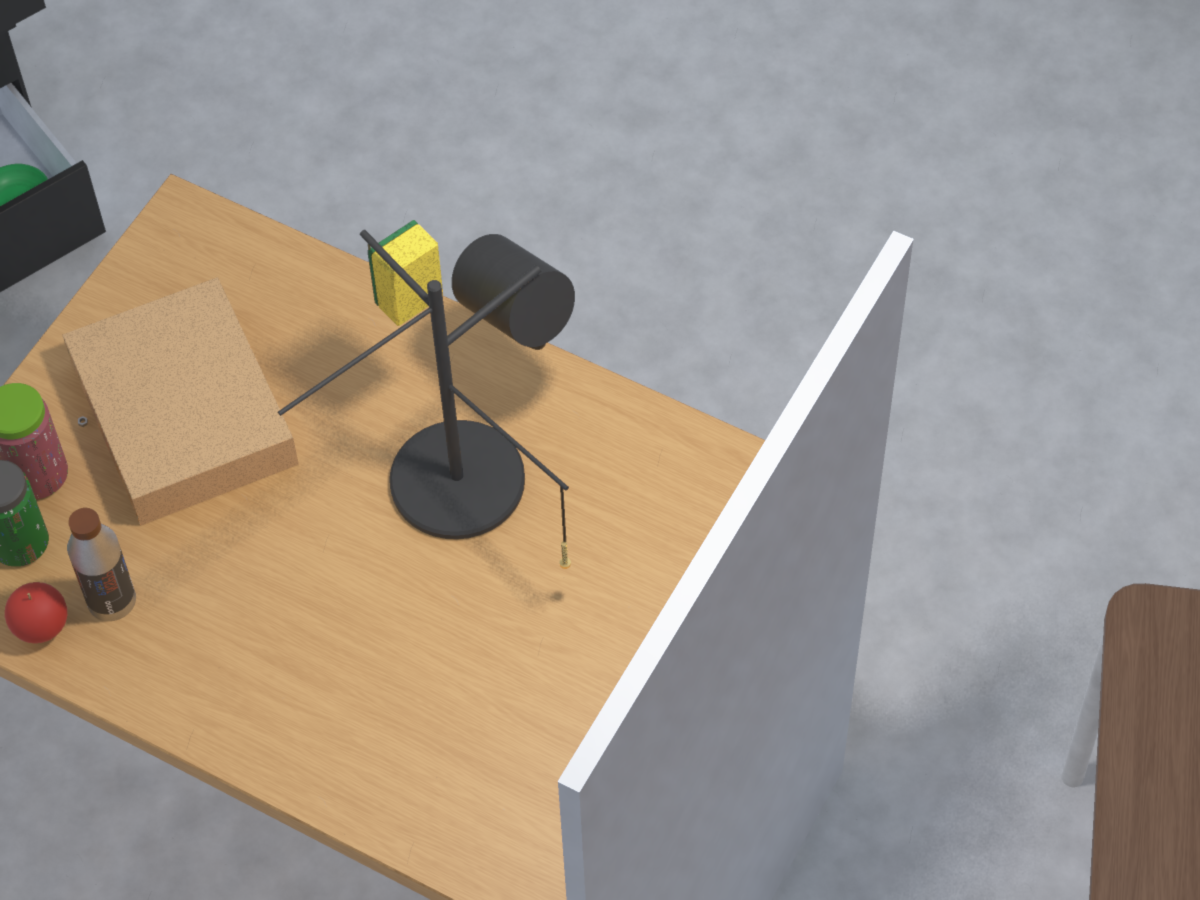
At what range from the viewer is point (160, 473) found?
280.2cm

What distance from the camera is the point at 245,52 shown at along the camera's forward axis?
13.415ft

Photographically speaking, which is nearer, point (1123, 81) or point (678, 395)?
point (678, 395)

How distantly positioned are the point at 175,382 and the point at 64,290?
106.0 cm

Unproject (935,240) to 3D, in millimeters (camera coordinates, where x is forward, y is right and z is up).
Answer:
(3880, 479, 299)

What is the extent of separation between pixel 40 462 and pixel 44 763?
31.08 inches

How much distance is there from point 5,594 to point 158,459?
0.208m

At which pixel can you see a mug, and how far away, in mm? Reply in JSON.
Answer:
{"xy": [525, 306], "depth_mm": 2685}

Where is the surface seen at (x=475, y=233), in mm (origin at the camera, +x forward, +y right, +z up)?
(3902, -179, 311)

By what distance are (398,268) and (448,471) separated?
0.315m

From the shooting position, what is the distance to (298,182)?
12.981 ft

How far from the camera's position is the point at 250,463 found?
282.8cm

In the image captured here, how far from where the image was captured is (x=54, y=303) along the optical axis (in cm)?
385.0

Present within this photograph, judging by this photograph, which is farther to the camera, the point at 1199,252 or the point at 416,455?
the point at 1199,252

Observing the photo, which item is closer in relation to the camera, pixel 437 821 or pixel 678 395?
pixel 437 821

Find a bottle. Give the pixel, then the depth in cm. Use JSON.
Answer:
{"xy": [99, 566], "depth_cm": 268.1}

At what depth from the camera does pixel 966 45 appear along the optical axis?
4070 mm

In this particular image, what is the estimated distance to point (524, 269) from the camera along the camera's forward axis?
2688 millimetres

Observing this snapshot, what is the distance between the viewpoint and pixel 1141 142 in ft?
13.016
